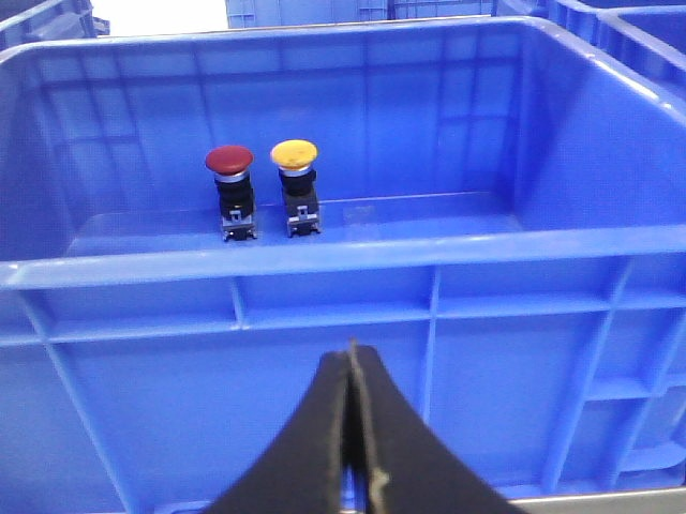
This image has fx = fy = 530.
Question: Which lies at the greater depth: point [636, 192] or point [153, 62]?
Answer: point [153, 62]

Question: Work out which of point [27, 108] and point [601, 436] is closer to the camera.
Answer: point [601, 436]

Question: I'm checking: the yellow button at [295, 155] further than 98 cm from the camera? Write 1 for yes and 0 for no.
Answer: 0

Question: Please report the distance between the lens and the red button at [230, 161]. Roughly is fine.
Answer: 44 cm

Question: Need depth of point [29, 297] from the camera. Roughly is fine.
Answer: 17 cm

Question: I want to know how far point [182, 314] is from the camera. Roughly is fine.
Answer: 18 cm

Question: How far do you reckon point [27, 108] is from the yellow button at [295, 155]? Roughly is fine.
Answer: 22 cm

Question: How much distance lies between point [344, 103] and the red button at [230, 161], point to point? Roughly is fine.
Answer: 11 cm

